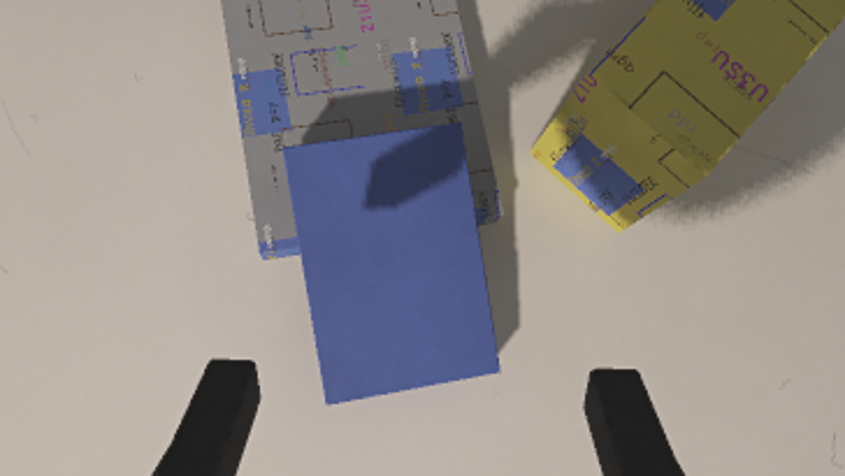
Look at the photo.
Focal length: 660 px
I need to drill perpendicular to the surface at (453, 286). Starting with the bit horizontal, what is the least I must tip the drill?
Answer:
77°
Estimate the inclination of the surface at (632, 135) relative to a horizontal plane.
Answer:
90°
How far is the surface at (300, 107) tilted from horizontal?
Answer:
0°
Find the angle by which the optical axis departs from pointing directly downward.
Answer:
17°
